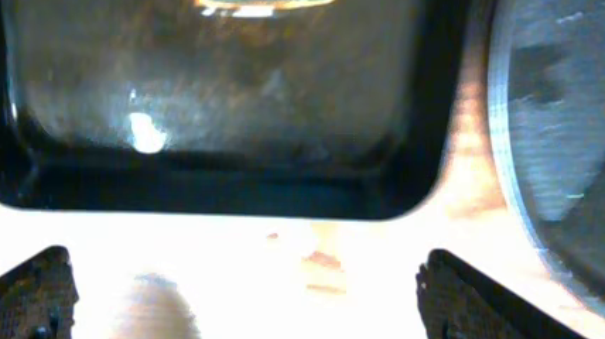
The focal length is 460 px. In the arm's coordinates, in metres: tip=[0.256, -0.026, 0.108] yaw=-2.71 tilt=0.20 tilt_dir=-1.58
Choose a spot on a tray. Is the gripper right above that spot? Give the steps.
Tray: pixel (290, 102)
Going straight down, the gripper lands at: (223, 112)
Error right in the picture ~ 0.031 m
Error up in the picture ~ 0.005 m
Picture right, in the arm's axes = (cos(yaw), sin(yaw)) = (cos(-2.71), sin(-2.71)) = (-0.908, -0.418)
Picture up, in the arm's axes = (-sin(yaw), cos(yaw)) = (0.418, -0.908)
Move = error right * picture right + error up * picture up = 0.031 * (-0.908, -0.418) + 0.005 * (0.418, -0.908) = (-0.026, -0.017) m
Goal = tip + move = (0.256, -0.026) + (-0.026, -0.017) = (0.230, -0.043) m
Distance to move = sqrt((-0.026)**2 + (-0.017)**2) = 0.031 m
Lined up (within 0.02 m)? 0.031 >= 0.02, so no
